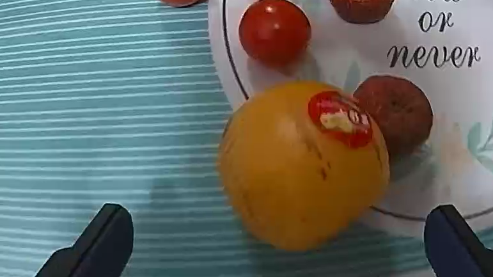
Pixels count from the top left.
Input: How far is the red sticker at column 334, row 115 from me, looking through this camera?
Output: I'd say 10.4 cm.
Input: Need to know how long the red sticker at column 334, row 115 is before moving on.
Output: Around 2.0 cm long.
